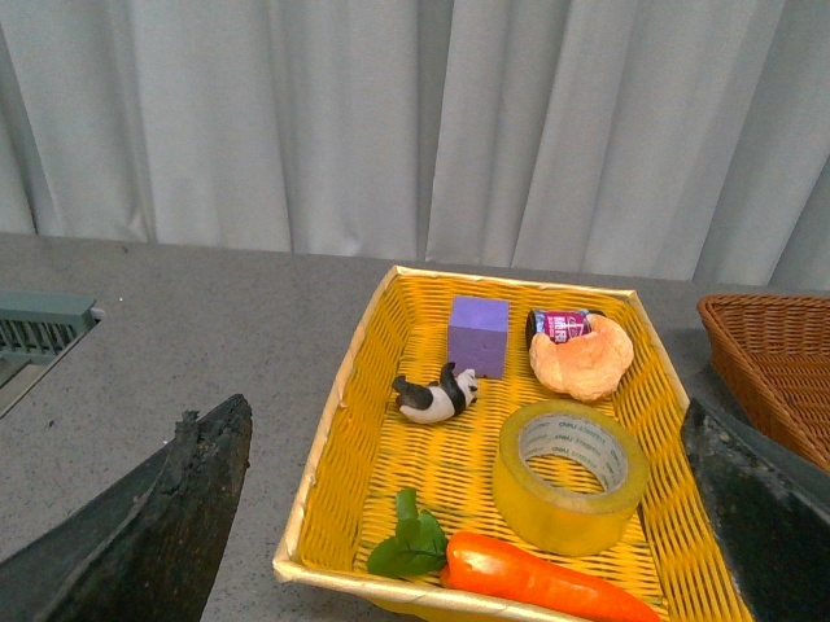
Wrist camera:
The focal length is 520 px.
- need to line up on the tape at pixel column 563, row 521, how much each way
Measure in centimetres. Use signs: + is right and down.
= (+9.0, +22.3)
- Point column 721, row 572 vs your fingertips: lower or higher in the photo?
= lower
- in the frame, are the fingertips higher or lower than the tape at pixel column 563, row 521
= higher
